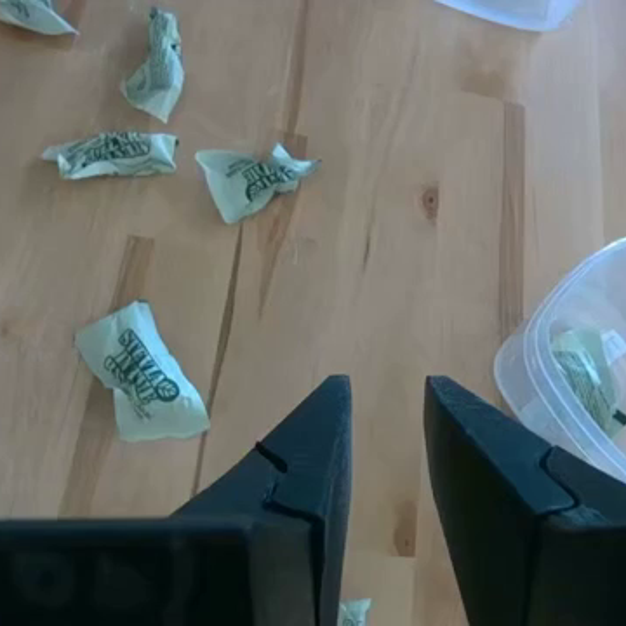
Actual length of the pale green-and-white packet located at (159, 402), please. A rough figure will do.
About 5 centimeters

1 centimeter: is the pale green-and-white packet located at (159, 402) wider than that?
Yes

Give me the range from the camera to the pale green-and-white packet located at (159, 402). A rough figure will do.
About 20 centimeters

